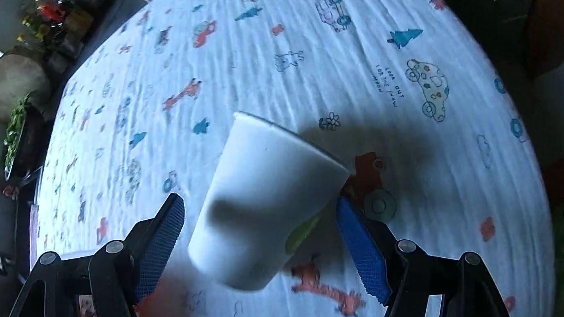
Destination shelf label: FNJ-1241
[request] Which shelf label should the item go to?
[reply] Shelf label FNJ-1241
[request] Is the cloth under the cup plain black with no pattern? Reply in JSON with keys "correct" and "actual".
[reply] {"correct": false, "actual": "The cloth is pale and printed with small colourful drawings."}
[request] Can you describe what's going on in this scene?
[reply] A gripper with two dark fingers is positioned around a cup on a surface covered by a pale cloth. The cloth is printed with small drawings such as cars, trees and animals. Darker, cluttered areas and some green leaves can be seen beyond its edge.
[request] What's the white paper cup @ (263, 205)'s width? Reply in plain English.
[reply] Looks like 56 mm.
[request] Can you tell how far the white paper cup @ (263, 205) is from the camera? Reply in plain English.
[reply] I'd say 112 mm.
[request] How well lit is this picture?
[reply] It's rather dim and shadowy, with softer, brighter light falling on parts of the cloth.
